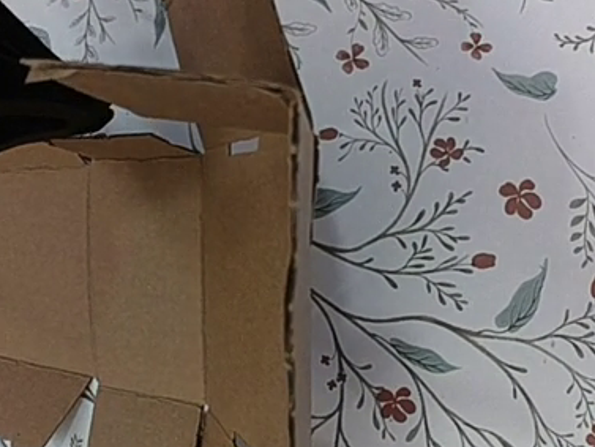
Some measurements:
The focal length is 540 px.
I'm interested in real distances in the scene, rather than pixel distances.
point (452, 392) distance from point (49, 117) - 18.0 cm.
more distant of point (49, 117) / point (426, 196) - Point (426, 196).
point (426, 196) → point (5, 103) length - 15.8 cm.
lens-to-point (452, 392) distance - 20.1 cm.
closer one (point (5, 103), point (89, 142)) - Point (5, 103).
depth at point (114, 236) - 22.9 cm.
point (580, 259) depth (from camera) - 19.5 cm.
